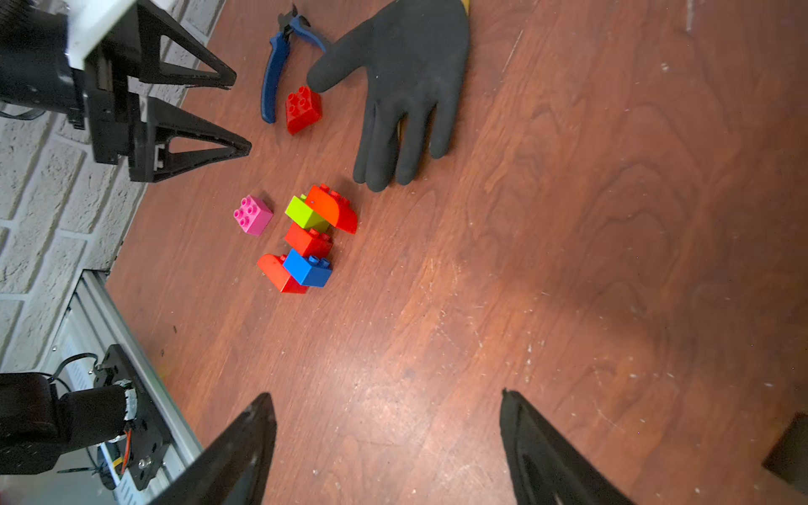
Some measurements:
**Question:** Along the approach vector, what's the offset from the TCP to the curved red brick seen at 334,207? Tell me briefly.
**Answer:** About 7.2 inches, forward only.

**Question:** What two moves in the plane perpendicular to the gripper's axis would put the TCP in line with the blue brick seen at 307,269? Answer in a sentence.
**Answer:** Move 3.0 inches left and 1.7 inches down.

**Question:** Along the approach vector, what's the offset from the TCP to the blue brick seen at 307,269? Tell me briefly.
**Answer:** About 6.3 inches, forward only.

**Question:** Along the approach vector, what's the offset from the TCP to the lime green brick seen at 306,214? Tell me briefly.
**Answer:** About 7.5 inches, forward only.

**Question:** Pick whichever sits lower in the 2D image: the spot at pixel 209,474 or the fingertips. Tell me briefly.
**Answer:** The spot at pixel 209,474 is lower in the 2D image.

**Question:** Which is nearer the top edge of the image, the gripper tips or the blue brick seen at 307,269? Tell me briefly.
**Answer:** The blue brick seen at 307,269 is nearer the top of the image than the gripper tips.

